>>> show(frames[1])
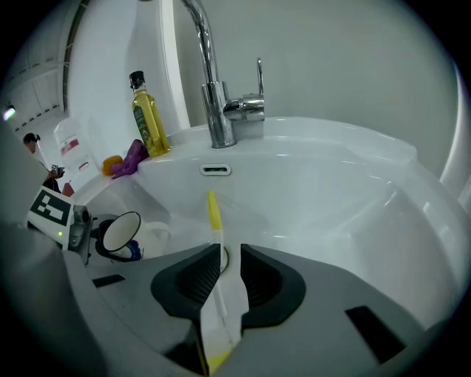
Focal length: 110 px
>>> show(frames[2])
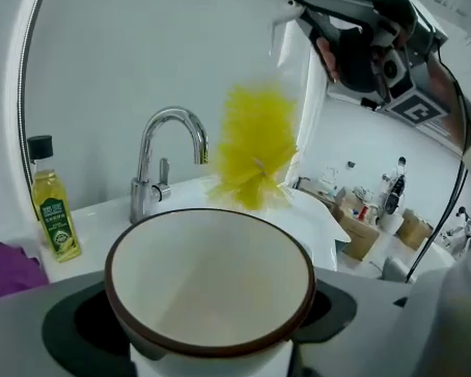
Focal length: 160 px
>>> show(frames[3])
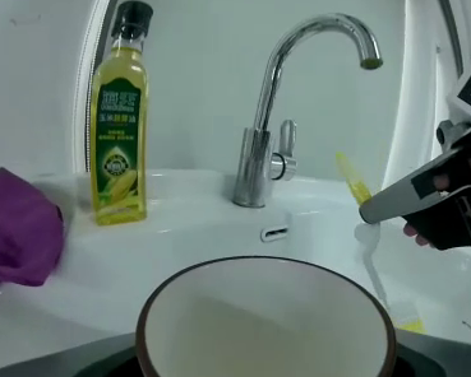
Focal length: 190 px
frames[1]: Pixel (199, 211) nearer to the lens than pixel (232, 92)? Yes
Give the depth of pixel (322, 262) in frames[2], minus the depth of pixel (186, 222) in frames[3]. 25.1 centimetres
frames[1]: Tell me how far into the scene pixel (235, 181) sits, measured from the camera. ~16.5 centimetres
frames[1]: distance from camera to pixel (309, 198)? ~14.0 centimetres
